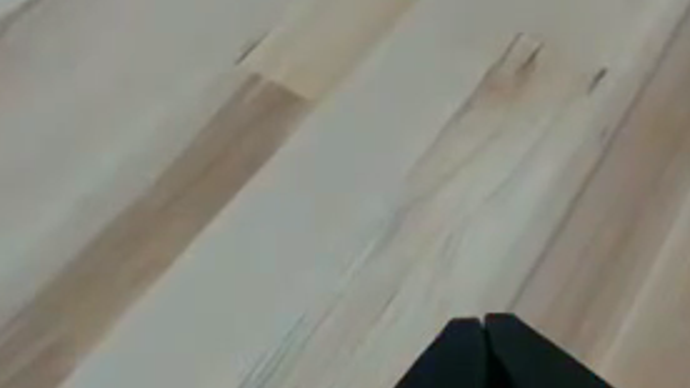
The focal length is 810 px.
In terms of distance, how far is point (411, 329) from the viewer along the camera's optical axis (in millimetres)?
247

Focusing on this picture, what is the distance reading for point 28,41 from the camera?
32.3 centimetres

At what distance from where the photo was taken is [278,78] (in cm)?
30.9

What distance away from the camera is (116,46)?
0.321 metres

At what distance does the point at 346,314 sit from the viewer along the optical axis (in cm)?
25.0

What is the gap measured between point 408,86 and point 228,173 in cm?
7.6

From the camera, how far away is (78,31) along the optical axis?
1.068 feet

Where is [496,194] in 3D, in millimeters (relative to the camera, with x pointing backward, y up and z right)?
(-276, 0, 52)

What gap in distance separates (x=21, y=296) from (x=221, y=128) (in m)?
0.087

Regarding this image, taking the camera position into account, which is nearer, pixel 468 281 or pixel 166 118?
pixel 468 281

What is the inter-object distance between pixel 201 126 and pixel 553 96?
13.1 cm

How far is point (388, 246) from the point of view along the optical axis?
26.4 centimetres

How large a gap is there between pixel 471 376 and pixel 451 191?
0.197m

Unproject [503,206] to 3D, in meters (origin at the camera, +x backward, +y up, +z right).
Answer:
(-0.273, -0.004, 0.054)

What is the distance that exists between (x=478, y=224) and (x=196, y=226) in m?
0.093

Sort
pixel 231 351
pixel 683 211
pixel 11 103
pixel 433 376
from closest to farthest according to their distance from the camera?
pixel 433 376 → pixel 231 351 → pixel 683 211 → pixel 11 103

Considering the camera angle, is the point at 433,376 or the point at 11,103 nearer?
the point at 433,376

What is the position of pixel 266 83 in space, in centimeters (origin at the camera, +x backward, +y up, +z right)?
(-30.8, 4.1, -2.9)

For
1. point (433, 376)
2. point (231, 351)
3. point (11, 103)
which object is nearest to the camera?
point (433, 376)

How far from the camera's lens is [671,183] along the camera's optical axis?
10.91 inches

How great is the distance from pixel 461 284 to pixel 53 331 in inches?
4.93

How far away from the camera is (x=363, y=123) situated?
0.969 feet
